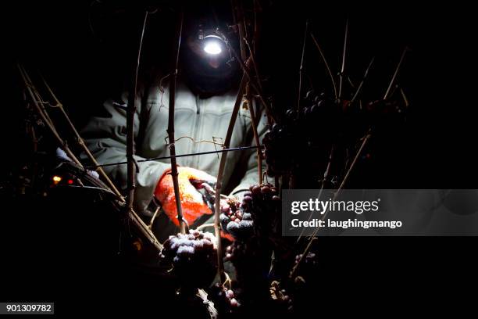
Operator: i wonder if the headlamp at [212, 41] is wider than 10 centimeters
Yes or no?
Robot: no
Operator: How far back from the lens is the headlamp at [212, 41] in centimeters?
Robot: 77.2 centimeters
